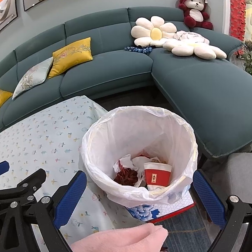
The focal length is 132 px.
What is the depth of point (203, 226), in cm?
50.1
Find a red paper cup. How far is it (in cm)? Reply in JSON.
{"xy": [157, 176], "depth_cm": 38.2}
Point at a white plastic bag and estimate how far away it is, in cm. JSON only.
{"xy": [139, 128], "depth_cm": 41.4}
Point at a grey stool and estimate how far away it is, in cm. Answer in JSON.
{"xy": [249, 175], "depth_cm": 37.8}
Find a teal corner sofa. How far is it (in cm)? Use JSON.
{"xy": [118, 70], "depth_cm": 82.7}
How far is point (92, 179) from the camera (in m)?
0.263
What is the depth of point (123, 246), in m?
0.138
